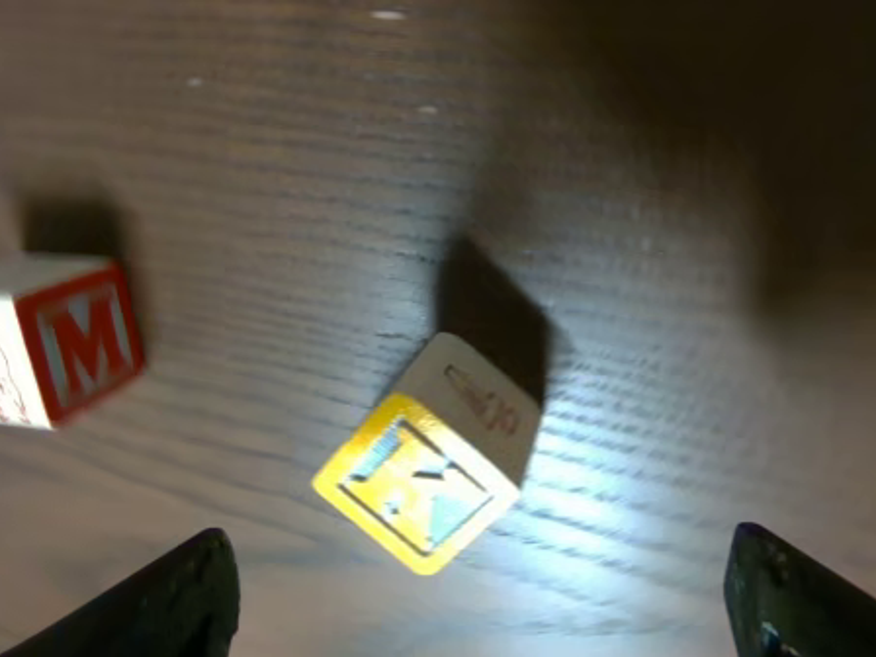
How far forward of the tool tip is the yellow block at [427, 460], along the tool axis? 0.021 meters.
